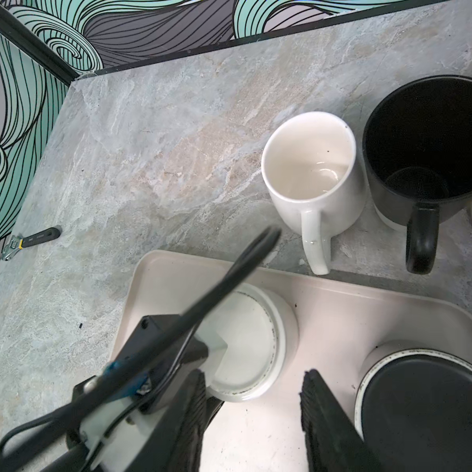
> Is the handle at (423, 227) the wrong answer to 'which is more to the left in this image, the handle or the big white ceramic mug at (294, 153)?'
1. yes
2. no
1
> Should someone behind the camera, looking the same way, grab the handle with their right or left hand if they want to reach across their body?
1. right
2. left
2
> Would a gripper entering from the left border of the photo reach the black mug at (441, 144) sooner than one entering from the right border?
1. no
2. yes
1
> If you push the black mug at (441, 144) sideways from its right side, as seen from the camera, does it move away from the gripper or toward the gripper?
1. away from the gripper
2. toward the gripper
2
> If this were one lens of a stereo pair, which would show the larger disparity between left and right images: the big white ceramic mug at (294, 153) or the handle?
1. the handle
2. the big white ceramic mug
1
